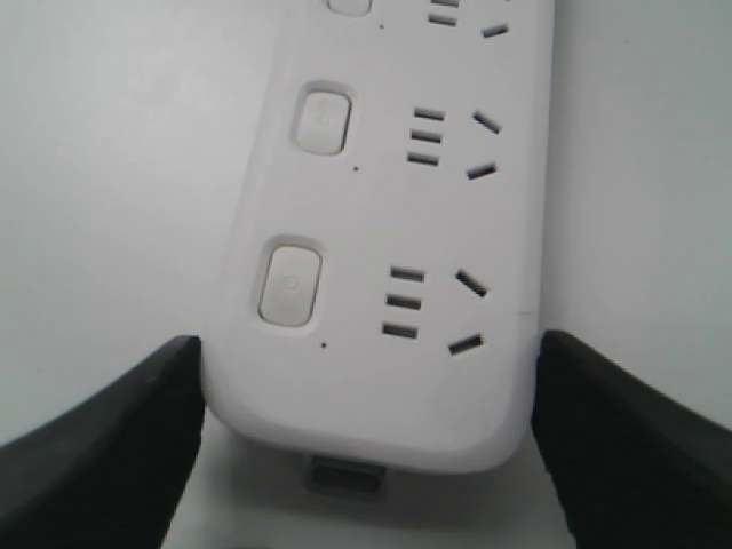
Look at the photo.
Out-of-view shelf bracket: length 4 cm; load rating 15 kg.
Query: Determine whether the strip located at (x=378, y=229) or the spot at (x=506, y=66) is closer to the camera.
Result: The strip located at (x=378, y=229).
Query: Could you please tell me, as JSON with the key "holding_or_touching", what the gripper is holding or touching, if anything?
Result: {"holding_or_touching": "white power strip"}
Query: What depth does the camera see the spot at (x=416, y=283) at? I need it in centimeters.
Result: 11.9cm.
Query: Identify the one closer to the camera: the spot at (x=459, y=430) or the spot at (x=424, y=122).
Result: The spot at (x=459, y=430).
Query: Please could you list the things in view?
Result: A white power strip, two dark gripper fingers and a pale surface are in view.
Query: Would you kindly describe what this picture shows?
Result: A white power strip with sockets and buttons sits between two dark gripper fingers over a pale, plain surface.
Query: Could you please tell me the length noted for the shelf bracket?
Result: 4 cm
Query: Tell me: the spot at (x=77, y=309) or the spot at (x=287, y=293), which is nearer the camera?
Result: The spot at (x=287, y=293).
